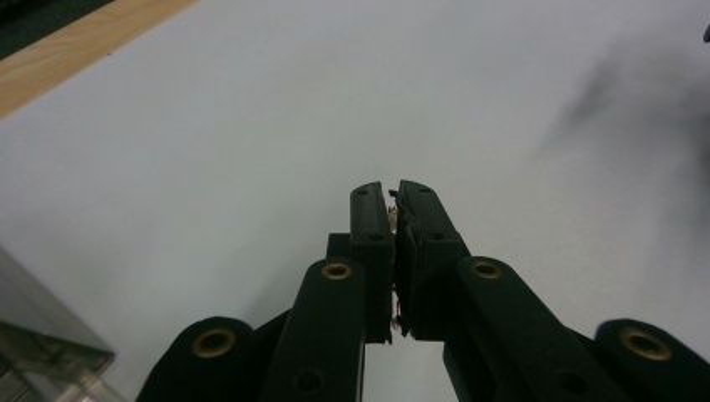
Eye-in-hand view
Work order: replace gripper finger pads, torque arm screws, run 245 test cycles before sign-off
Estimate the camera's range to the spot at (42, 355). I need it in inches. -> 5.3 inches
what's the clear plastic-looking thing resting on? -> the white surface
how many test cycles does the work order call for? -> It calls for 245 test cycles.
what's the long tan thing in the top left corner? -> It looks like a strip of light wood, probably the edge of a frame or table.
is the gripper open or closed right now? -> It's closed, or very nearly so, with the fingertips almost touching.
